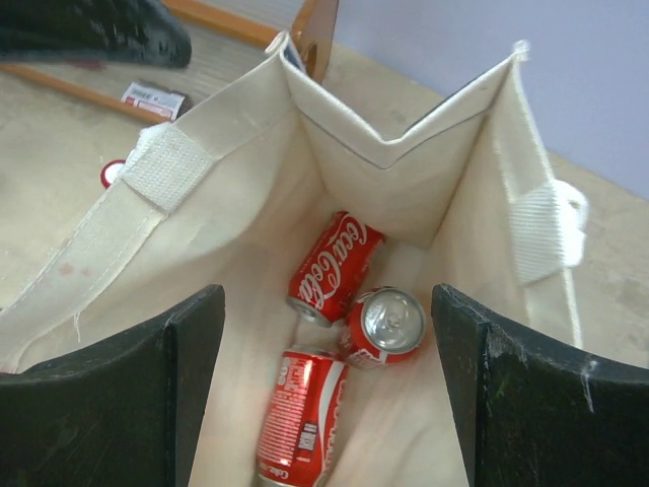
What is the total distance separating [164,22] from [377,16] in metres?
0.48

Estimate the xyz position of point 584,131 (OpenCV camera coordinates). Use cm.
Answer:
(32.9, -15.2, 51.1)

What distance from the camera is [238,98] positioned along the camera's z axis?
0.20 m

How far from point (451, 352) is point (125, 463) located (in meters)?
0.09

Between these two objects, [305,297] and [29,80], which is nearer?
[305,297]

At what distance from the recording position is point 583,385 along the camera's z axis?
0.198 feet

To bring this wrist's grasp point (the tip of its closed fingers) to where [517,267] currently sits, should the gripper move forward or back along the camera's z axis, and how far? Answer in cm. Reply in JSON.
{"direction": "forward", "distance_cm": 3.3}

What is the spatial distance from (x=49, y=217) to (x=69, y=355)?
1.432ft

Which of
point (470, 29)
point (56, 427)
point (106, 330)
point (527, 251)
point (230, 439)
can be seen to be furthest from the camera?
point (470, 29)

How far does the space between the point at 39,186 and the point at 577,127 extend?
0.66 m

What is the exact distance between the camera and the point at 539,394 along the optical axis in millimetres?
73

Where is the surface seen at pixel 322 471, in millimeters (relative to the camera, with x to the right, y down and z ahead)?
(-7, 189, 336)

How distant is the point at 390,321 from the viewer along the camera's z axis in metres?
0.33

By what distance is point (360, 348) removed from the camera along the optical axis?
331mm

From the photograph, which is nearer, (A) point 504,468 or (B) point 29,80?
(A) point 504,468

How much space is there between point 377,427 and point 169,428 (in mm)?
296

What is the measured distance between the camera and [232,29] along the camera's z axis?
35.4cm

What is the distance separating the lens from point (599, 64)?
0.44 metres

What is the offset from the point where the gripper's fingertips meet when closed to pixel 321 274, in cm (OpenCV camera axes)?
(-0.8, 0.9, 23.2)

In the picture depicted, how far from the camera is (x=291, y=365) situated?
14.09 inches

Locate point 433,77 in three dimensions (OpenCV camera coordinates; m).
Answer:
(0.143, -0.239, 0.552)

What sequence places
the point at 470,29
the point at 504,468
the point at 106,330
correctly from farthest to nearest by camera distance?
the point at 470,29 > the point at 106,330 > the point at 504,468

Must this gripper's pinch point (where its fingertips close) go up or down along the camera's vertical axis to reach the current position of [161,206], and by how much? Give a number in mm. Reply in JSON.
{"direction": "up", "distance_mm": 38}

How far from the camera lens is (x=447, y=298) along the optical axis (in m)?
0.13

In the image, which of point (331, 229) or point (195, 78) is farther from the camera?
point (195, 78)

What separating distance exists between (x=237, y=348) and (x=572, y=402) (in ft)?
1.12

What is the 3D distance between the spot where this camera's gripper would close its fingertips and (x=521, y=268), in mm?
93
